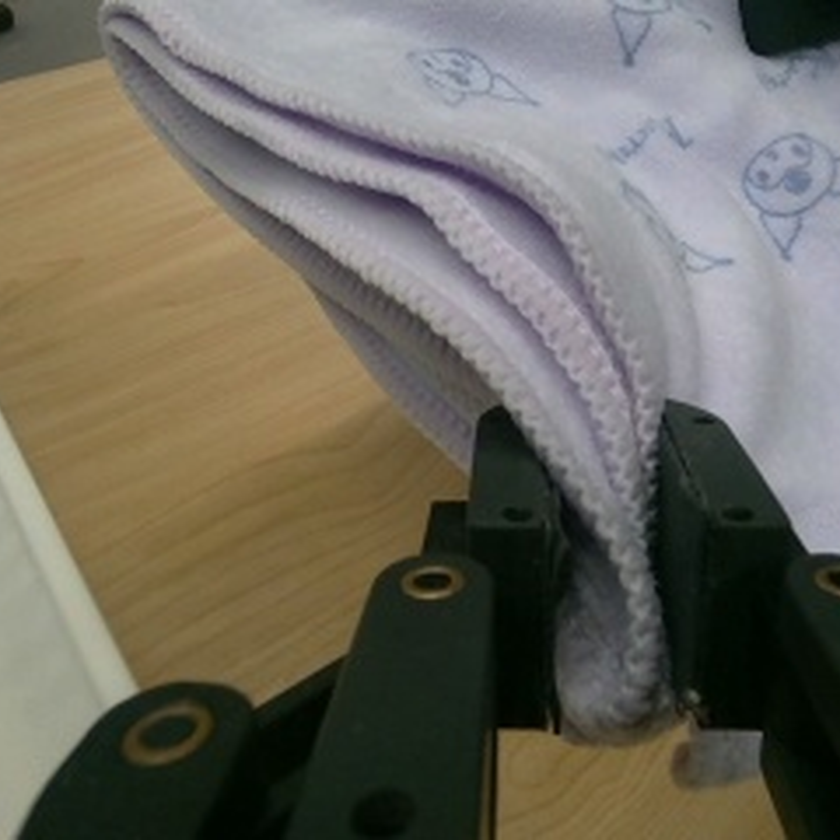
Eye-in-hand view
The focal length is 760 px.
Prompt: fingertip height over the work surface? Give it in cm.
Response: I'd estimate 11.5 cm.

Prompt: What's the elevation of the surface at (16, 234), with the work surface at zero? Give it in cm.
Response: Its height is 0.0 cm.

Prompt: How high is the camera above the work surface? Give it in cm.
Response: The camera is at 20.3 cm.

